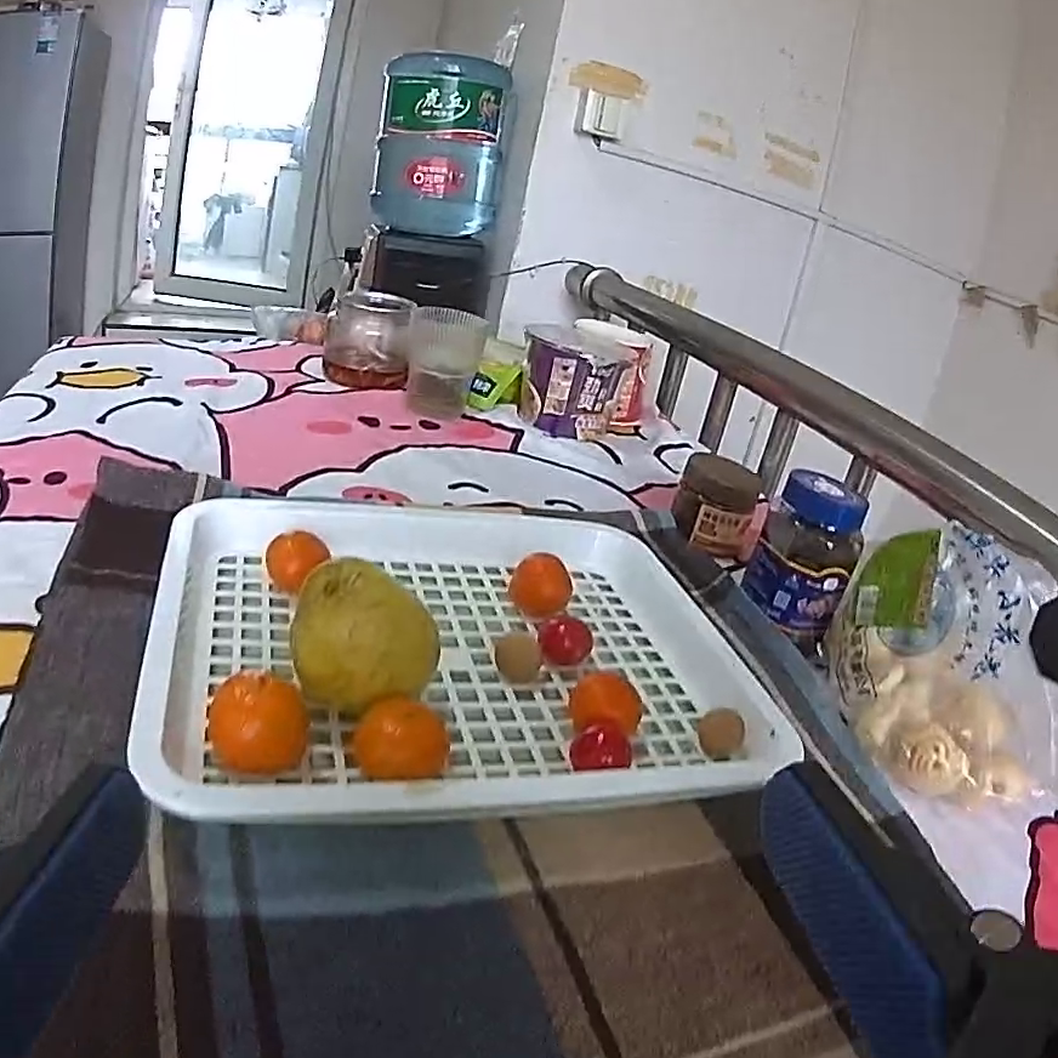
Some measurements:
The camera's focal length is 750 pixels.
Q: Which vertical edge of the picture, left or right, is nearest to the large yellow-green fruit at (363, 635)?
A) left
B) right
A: A)
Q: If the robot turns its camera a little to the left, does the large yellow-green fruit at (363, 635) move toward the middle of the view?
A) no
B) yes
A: B)
